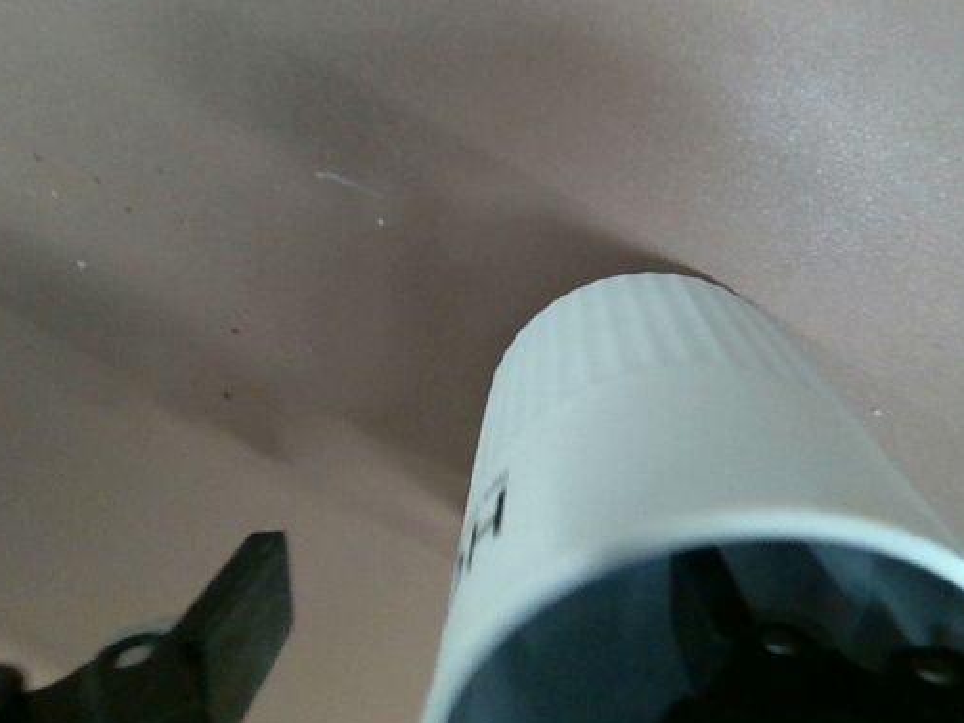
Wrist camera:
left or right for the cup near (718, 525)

For alignment with the cup near (718, 525), the direction of travel is right.

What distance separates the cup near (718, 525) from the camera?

The camera is separated from the cup near (718, 525) by 3.7 inches.

